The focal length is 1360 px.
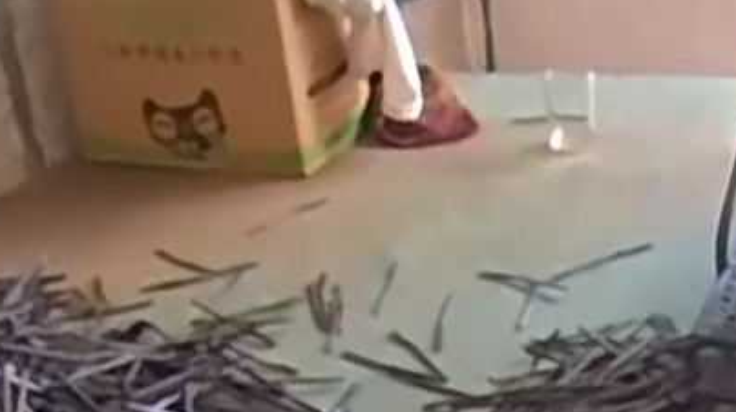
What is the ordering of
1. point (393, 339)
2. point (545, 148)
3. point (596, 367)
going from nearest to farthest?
point (596, 367)
point (393, 339)
point (545, 148)

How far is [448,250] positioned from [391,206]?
4.31 inches

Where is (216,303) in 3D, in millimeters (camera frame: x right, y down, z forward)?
(-126, 81, 1150)

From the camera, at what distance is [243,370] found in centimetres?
104.9

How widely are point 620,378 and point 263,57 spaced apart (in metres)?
0.650

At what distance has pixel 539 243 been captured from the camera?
126.9cm

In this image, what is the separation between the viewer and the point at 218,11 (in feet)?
4.698

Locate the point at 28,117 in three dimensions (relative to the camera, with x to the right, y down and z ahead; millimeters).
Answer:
(-386, -101, 1586)

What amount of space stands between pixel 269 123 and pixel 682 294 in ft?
1.893

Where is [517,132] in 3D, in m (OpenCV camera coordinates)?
(0.161, -0.080, 1.460)

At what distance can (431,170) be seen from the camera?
4.690 feet

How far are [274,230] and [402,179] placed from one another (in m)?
0.172

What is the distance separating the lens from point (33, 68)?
5.170 feet

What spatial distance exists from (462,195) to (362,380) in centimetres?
39.2

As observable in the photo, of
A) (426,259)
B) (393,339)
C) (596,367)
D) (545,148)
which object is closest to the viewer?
(596,367)

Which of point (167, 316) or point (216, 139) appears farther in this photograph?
point (216, 139)

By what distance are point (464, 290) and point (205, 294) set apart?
0.220 meters

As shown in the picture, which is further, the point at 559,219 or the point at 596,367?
the point at 559,219

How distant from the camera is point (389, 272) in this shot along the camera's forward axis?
1.187m

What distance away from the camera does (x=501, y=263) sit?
3.979 feet

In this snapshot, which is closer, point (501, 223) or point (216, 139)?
point (501, 223)

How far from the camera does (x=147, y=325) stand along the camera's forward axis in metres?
1.128

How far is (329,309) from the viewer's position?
3.760ft
